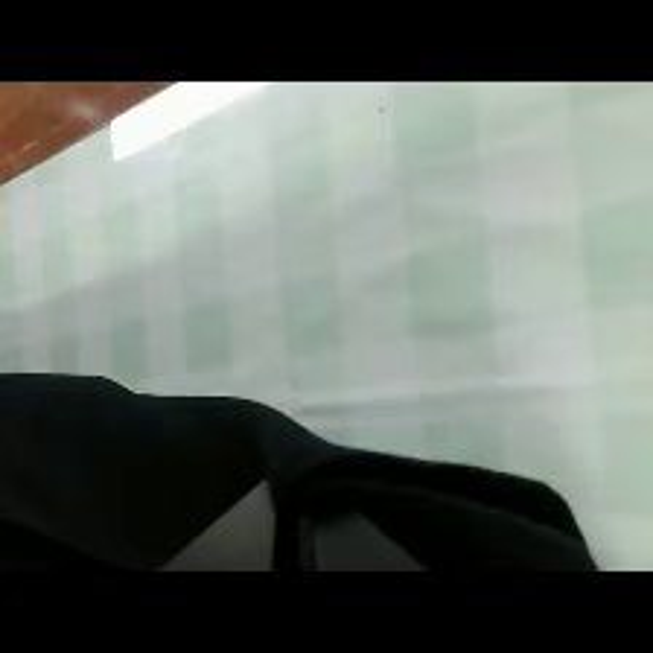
I want to know how far the surface at (246, 313) is from the camera. Answer: 15.6 in
how far away is the surface at (610, 281) from the camera in this shot Answer: 10.5 in
I want the one farther from the camera, the surface at (298, 205) or the surface at (613, 225). Answer: the surface at (298, 205)
More than 20 in between the camera and the surface at (310, 284)? Return a boolean. Answer: false
So how far is the surface at (310, 284) from the surface at (246, 313)? Answer: 2.0 in
Depth reading at the surface at (572, 514)? Answer: 10.9 in
Please tell me the depth of the surface at (272, 313) as seen from the camera. Answer: 15.1 in
